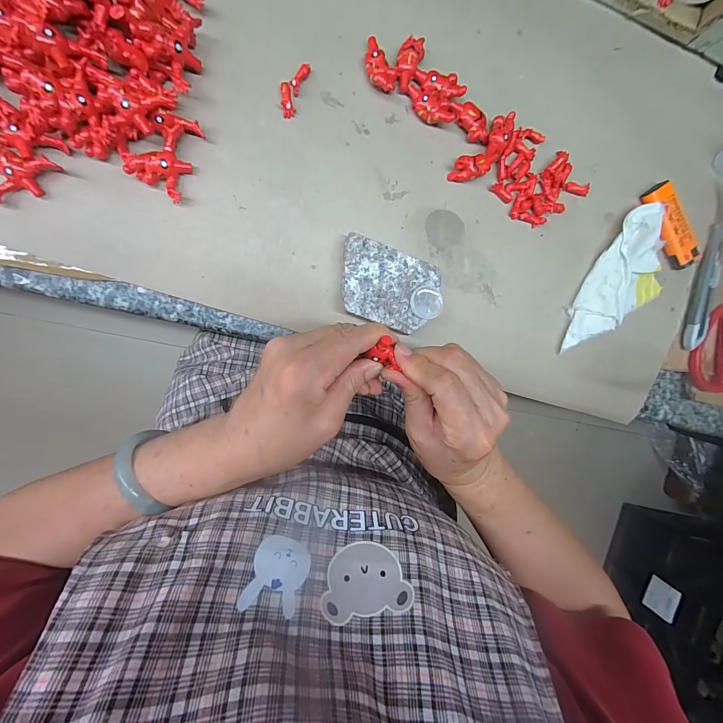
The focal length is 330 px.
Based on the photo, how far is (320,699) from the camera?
0.141 metres

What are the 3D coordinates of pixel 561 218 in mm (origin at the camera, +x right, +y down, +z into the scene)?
(182, -130, 302)

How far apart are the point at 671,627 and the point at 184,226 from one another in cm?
171.8

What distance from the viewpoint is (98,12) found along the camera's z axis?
0.213 m

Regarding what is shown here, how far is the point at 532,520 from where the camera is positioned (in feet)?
0.932

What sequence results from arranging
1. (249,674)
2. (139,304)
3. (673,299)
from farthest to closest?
(673,299) → (139,304) → (249,674)

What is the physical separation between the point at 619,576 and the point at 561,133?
1658 mm

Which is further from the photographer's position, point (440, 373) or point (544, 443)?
point (544, 443)

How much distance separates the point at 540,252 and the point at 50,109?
0.381 meters

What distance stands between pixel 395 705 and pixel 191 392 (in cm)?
33.1

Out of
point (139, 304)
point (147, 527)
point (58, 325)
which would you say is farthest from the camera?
point (58, 325)

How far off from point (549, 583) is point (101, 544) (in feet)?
1.095

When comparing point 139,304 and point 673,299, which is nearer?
point 139,304

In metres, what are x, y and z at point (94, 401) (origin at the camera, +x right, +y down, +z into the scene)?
(-0.884, 0.132, 1.099)

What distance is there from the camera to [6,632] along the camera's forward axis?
0.169 m

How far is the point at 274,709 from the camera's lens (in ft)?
0.439

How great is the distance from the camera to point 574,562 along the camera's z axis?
295 millimetres

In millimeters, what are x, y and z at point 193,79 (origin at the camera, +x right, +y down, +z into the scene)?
(-124, -208, 245)

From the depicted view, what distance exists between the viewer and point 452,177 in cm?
28.1

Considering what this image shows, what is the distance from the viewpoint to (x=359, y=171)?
27.3 centimetres

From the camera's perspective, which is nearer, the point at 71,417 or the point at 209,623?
the point at 209,623

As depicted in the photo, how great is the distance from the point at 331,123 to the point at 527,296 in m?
0.224

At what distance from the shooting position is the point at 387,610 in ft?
0.607
